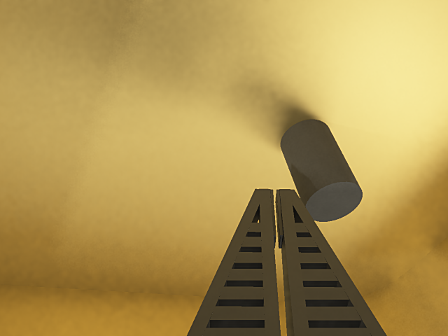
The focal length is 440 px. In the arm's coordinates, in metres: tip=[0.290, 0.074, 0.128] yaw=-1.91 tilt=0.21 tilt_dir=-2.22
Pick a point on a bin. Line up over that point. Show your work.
Bin: pixel (196, 121)
Where the gripper would land: (252, 131)
Error right in the picture ≈ -0.018 m
Error up in the picture ≈ 0.007 m
Picture right, in the arm's axes = (cos(yaw), sin(yaw)) = (cos(-1.91), sin(-1.91)) = (-0.333, -0.943)
Picture up, in the arm's axes = (-sin(yaw), cos(yaw)) = (0.943, -0.333)
Move = error right × picture right + error up × picture up = -0.018 × (-0.333, -0.943) + 0.007 × (0.943, -0.333) = (0.013, 0.015) m
Goal = tip + move = (0.290, 0.074) + (0.013, 0.015) = (0.303, 0.089) m
Distance to move = √(0.013² + 0.015²) = 0.01985 m
Lined up to begin with (within 0.02 m)? 0.01985 < 0.02, so yes
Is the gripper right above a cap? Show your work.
Cap: pixel (320, 171)
Where the gripper would land: (252, 131)
Error right in the picture ≈ 0.016 m
Error up in the picture ≈ 0.002 m
Picture right, in the arm's axes = (cos(yaw), sin(yaw)) = (cos(-1.91), sin(-1.91)) = (-0.333, -0.943)
Picture up, in the arm's axes = (-sin(yaw), cos(yaw)) = (0.943, -0.333)
Move = error right × picture right + error up × picture up = 0.016 × (-0.333, -0.943) + 0.002 × (0.943, -0.333) = (-0.003, -0.016) m
Goal = tip + move = (0.290, 0.074) + (-0.003, -0.016) = (0.287, 0.058) m
Distance to move = √((-0.003)² + (-0.016)²) = 0.016 m
Lined up (within 0.02 m)? 0.016 < 0.02, so yes
